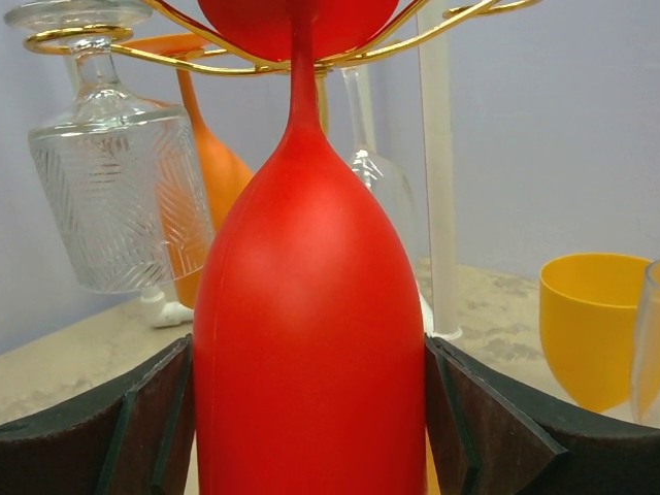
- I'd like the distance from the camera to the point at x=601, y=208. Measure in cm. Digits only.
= 58
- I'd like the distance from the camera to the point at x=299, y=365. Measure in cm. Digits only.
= 10
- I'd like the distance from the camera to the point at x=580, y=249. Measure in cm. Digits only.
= 61
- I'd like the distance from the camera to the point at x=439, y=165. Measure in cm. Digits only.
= 40
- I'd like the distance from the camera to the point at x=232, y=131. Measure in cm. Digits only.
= 88
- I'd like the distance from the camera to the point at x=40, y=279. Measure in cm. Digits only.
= 67
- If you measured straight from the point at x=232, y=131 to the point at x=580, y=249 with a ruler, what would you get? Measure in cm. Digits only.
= 64
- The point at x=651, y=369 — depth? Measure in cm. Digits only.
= 21
